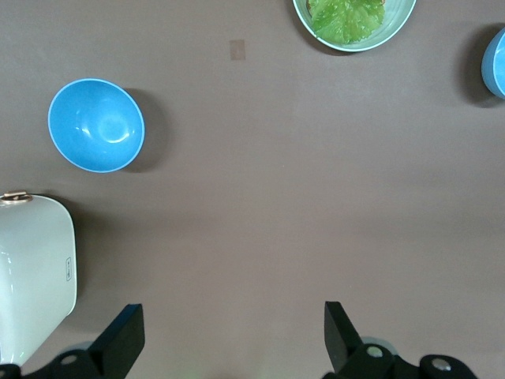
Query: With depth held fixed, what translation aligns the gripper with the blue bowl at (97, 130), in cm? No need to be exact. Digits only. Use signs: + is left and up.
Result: (24, 13)
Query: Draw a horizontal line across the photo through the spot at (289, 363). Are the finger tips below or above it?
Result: above
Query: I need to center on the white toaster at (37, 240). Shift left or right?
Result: left
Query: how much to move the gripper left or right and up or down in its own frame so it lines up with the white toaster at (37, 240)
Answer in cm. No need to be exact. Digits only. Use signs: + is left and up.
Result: (30, -3)
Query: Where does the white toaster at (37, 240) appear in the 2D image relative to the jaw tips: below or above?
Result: above
